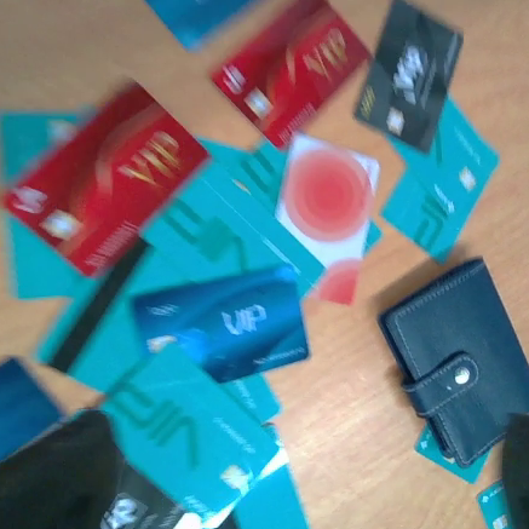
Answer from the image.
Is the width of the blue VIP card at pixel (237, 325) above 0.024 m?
yes
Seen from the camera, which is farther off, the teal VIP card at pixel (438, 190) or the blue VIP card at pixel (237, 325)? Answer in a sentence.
The teal VIP card is the farther one.
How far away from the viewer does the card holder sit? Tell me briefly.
Approximately 0.274 m.
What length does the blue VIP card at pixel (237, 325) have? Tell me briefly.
close to 0.081 m
